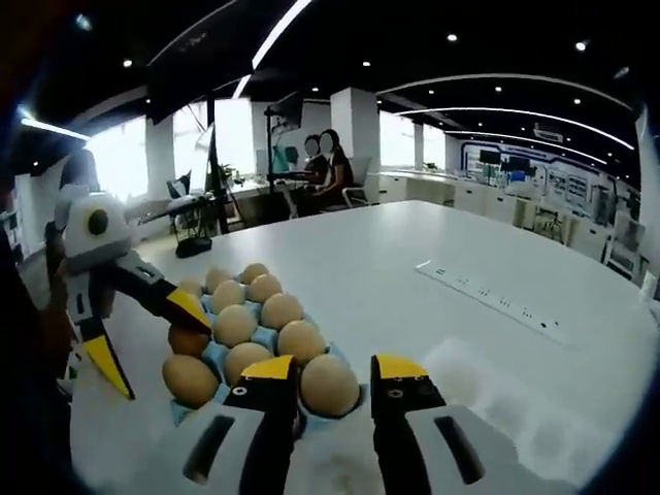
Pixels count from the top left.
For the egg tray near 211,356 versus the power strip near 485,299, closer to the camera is the egg tray.
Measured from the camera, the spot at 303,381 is 4.7 inches away.
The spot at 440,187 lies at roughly 112.7 inches from the camera.
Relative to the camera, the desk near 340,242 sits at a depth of 18.7 inches.
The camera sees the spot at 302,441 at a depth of 3.5 inches.
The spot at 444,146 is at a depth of 210.3 inches.
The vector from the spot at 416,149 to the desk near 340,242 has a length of 240.0 inches.
